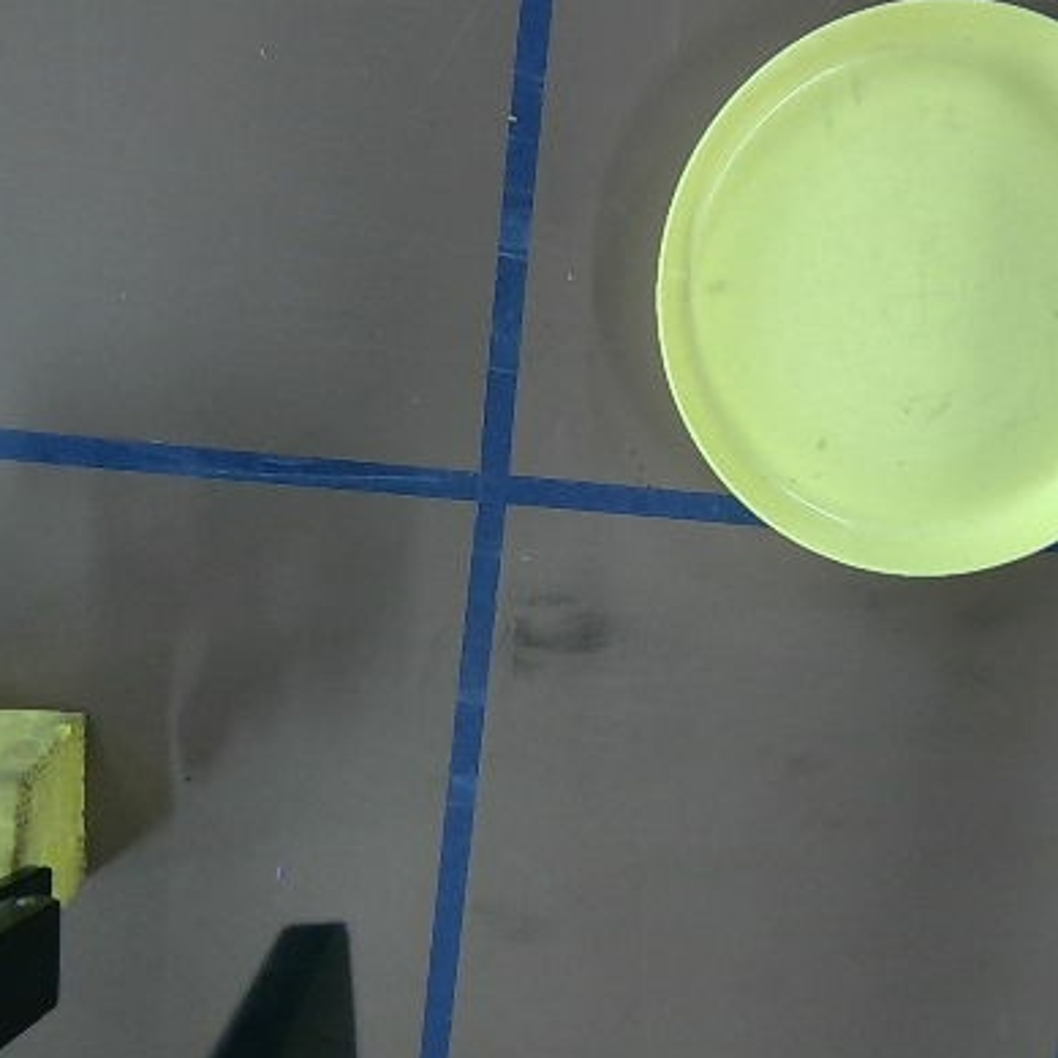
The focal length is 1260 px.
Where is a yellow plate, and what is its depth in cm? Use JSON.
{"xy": [936, 273], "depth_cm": 42.0}
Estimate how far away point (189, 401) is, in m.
0.41
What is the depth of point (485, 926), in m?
0.44
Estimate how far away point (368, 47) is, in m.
0.39
